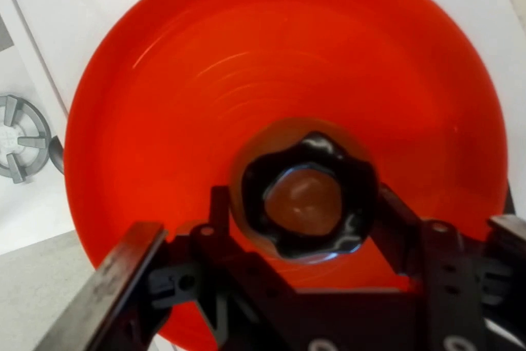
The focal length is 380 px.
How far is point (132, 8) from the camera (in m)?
0.155
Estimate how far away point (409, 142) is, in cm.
16.3
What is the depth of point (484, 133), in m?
0.143
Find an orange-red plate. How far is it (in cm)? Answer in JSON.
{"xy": [230, 56], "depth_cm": 16.8}
